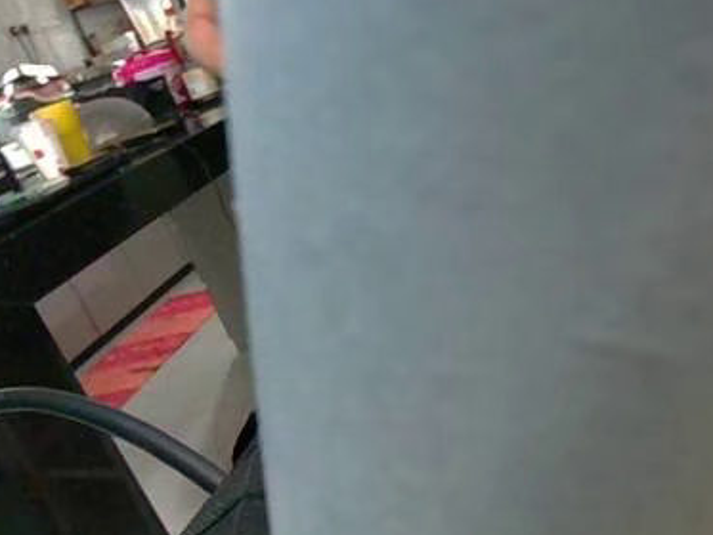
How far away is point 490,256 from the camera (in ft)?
0.143

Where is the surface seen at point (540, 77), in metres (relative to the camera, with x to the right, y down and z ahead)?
(0.009, -0.010, 0.040)

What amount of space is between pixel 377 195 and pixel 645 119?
0.052 feet

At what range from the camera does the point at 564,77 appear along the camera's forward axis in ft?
0.129

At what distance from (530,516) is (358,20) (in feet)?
0.106

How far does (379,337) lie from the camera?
4.8 centimetres

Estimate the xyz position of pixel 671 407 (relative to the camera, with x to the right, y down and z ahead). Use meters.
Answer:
(0.019, 0.008, 0.044)

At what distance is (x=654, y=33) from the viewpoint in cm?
3.8

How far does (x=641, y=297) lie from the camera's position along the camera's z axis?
0.042m

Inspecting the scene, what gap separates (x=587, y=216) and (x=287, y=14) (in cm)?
2.1

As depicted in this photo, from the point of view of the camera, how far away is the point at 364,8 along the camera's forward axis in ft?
0.144

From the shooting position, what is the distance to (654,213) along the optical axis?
0.133 ft

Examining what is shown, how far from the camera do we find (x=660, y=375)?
0.143 feet

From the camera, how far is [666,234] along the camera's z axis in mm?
41

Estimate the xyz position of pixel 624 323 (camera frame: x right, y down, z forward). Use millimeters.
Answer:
(15, 3, 43)
